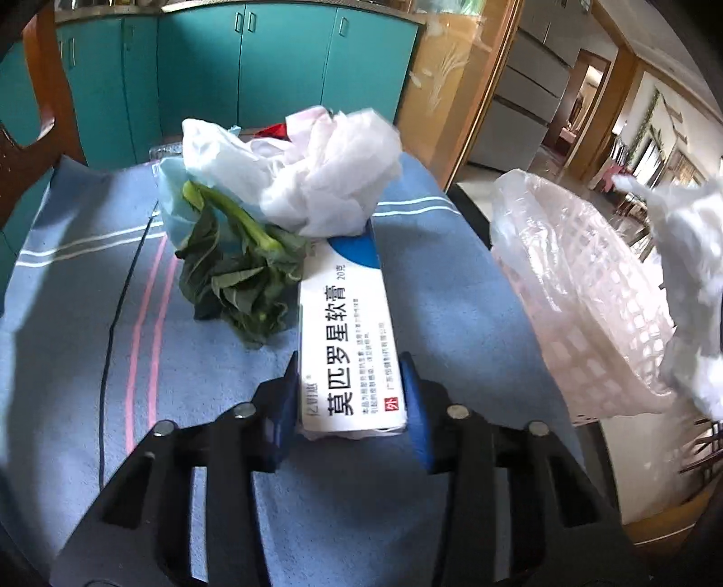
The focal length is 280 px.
(1) Compute the depth of the blue cloth at pixel <452, 289> in camera coordinates.
Solution: The depth is 169 mm.
(2) Determine the distance from the white ointment box at pixel <348, 334> to the blue cloth at pixel <452, 289>.
Solution: About 89 mm apart.
(3) how far between the point at <359, 88> and the point at <294, 491>
Solution: I get 1533 mm.
(4) What depth would a depth sensor at the camera report for the point at <366, 461>?
Solution: Close to 102 mm.
(5) Tell me the distance from the viewpoint to the point at <294, 491>.
Solution: That's 90 mm.
(6) What distance is the white ointment box at pixel <348, 334> from the camera at?
Solution: About 114 mm.
(7) quick q: the point at <359, 88> farther from cam than the point at <264, 491>? Reply YES or NO.
Solution: YES
(8) between the point at <311, 166> and the point at <399, 127> which is further from camera
Solution: The point at <399, 127> is further.
